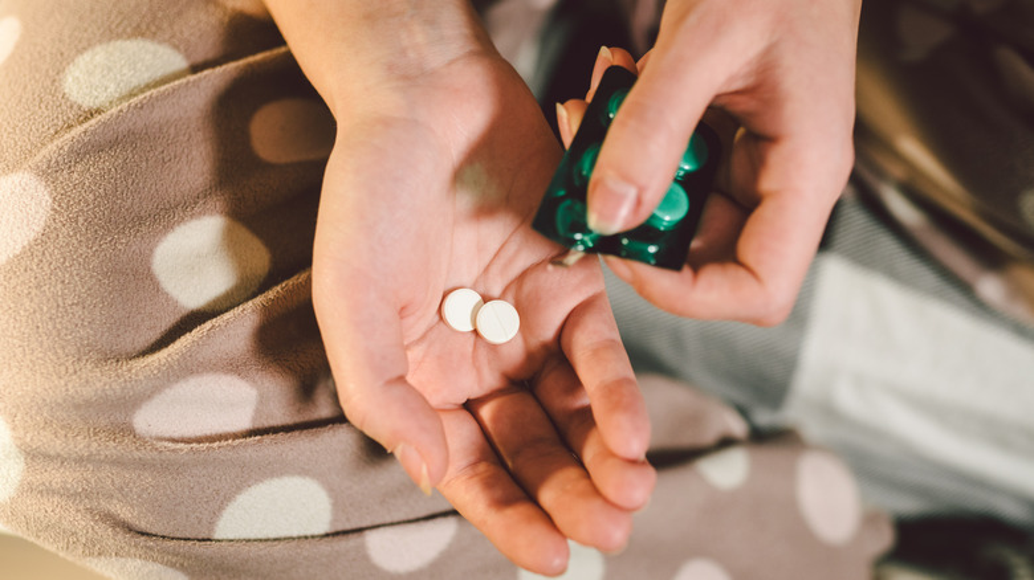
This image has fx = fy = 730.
The pill packaging at 667,215 has a width of 4.4 centimeters.
The range from the camera to the pill packaging at 667,215 is 21.6 centimeters.
